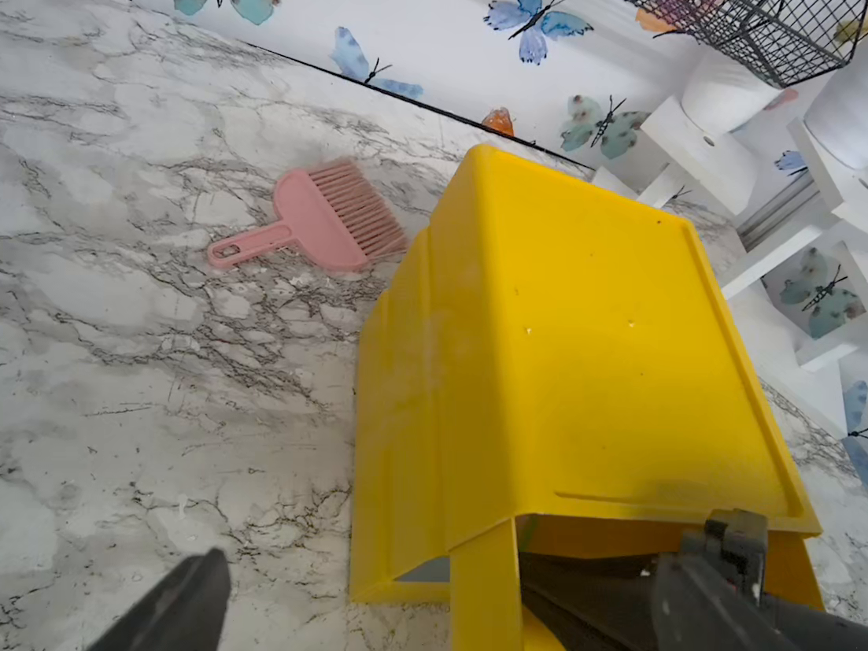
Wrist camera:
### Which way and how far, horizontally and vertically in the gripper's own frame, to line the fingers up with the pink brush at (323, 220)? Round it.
The in-plane displacement from the gripper axis to the pink brush at (323, 220) amounts to 11 cm left and 10 cm down.

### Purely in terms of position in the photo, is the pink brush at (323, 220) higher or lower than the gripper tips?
In the photo, the pink brush at (323, 220) appears higher than the gripper tips.

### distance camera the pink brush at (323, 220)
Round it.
The pink brush at (323, 220) appears at a camera distance of 51 cm.

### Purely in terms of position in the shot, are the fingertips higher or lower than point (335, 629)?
In the shot, the fingertips appear higher than point (335, 629).

